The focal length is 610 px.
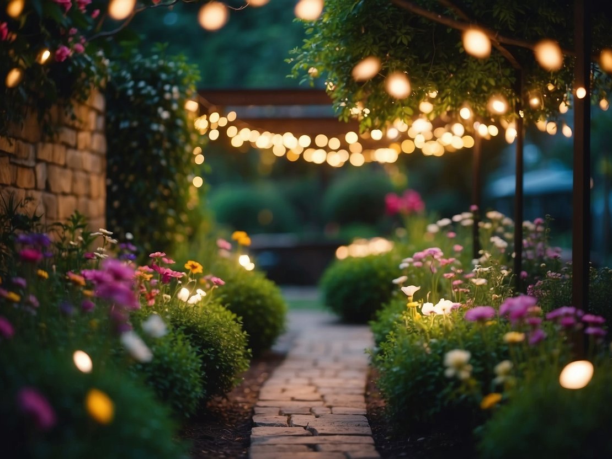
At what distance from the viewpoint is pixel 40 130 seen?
4427 millimetres

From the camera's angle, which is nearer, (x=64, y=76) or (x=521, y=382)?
(x=521, y=382)

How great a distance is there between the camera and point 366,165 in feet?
59.1

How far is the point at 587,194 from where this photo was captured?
315cm

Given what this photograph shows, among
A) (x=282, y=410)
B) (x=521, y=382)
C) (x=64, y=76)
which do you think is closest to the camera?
(x=521, y=382)

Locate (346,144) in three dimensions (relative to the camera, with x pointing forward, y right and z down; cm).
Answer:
(963, 64, -133)

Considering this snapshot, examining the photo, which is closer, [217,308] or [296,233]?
[217,308]

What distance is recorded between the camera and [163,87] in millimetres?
5812

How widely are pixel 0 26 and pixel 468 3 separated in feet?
8.96

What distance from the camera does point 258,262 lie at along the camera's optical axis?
1207cm

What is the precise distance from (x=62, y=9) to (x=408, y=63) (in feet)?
7.00

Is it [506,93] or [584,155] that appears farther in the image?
[506,93]

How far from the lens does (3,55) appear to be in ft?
11.1

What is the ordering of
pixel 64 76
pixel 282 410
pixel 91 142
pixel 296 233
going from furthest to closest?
pixel 296 233
pixel 91 142
pixel 64 76
pixel 282 410

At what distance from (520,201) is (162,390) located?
2882mm

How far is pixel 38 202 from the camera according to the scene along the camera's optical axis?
438 cm

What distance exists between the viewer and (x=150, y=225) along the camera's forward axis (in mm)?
5844

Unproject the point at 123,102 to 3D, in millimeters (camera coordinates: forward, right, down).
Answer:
(5805, -1730, -1200)

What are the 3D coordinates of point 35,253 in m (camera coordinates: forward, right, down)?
(2.66, -1.17, 0.10)

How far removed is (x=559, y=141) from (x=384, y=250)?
1432cm

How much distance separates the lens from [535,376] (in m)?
2.68

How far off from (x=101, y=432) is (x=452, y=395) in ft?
4.70

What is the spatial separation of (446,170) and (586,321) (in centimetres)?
1529
